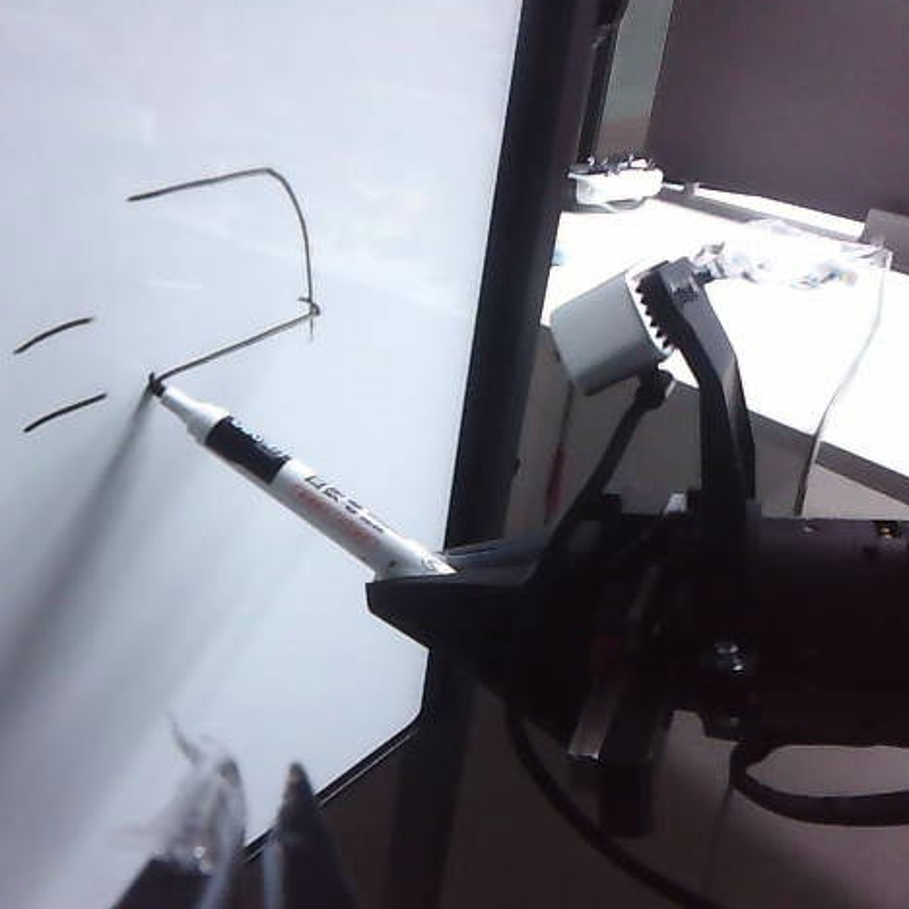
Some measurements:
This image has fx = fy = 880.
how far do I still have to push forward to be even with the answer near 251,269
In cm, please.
25.3
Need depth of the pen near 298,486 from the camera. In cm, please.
29.8
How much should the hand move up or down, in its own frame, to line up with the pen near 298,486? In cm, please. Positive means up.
-7.8
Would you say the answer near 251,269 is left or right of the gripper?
left
